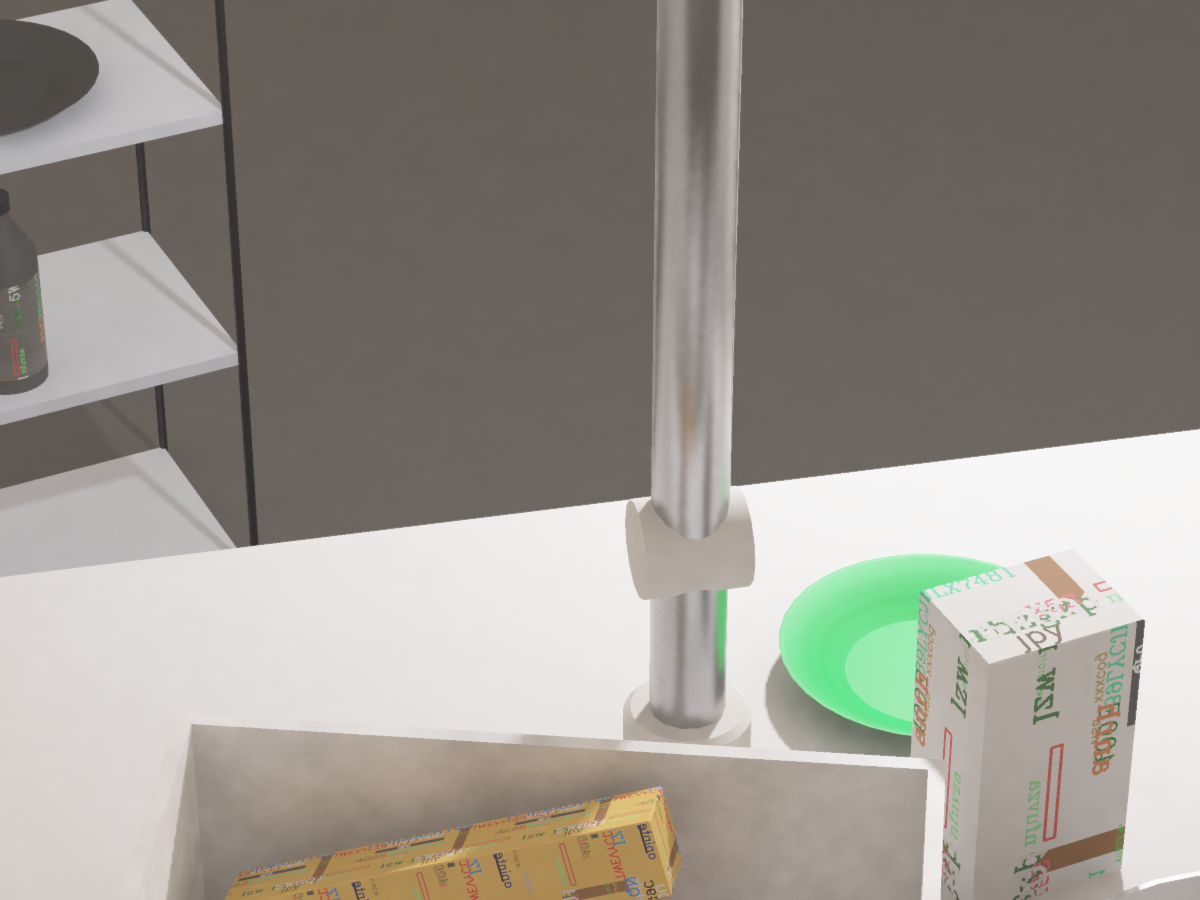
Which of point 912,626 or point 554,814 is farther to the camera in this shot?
point 912,626

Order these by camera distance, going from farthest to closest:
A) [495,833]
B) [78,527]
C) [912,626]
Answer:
[78,527] → [912,626] → [495,833]

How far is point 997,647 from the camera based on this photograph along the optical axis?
5.997 ft

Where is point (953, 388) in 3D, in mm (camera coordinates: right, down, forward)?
(372, -65, 3925)

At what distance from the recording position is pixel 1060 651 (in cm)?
183.3

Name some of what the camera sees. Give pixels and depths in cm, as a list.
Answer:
- box (1028, 724): 184.9 cm

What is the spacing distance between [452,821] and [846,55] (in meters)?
2.802

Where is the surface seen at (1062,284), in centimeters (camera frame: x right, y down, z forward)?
(50.8, -18.2, 410.2)

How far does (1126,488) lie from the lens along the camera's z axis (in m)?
2.231

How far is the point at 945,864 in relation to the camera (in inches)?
75.50

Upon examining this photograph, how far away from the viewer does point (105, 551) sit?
365.5 cm

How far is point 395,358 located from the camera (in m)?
3.977

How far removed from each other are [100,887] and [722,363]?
1.386ft

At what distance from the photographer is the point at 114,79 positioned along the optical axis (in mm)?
3390

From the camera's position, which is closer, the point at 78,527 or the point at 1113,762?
the point at 1113,762

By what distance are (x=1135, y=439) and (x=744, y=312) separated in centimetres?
179.2

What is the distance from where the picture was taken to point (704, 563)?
6.281 feet

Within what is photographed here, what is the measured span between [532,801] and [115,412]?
2104mm
